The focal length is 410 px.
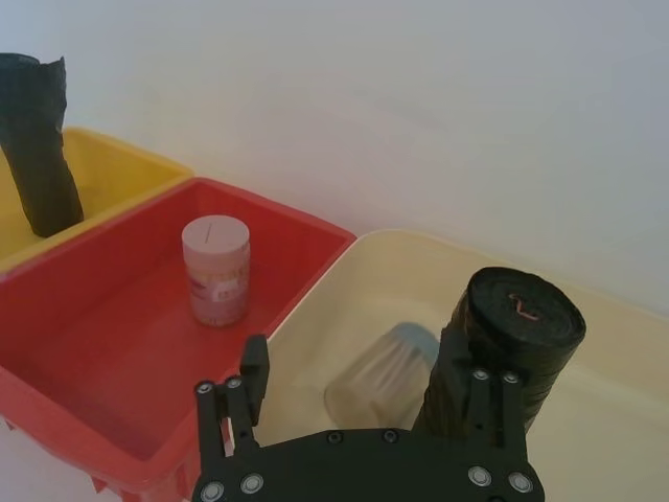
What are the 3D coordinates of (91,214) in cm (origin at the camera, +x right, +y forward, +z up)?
(-25.0, 41.6, 3.7)

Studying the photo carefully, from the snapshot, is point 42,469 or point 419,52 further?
point 419,52

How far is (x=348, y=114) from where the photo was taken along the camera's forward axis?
38.4 centimetres

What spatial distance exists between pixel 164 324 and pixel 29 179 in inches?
6.40

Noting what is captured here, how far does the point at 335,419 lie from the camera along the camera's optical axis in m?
0.285

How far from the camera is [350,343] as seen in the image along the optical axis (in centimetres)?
33.9

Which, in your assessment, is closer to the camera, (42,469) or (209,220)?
(42,469)

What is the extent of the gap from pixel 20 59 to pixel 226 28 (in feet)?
0.563

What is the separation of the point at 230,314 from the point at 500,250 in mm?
240

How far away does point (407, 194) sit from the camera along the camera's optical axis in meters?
0.392

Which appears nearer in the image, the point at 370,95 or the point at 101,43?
the point at 370,95

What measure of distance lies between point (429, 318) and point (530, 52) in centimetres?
22.3

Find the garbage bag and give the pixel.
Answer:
[509, 346]

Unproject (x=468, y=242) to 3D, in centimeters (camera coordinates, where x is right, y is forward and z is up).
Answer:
(12.2, 38.0, 0.8)

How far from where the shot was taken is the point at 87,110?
51.9 centimetres

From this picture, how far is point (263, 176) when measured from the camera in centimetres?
45.3

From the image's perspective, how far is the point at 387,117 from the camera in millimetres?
367

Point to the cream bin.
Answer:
(627, 440)

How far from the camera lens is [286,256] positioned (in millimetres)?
382
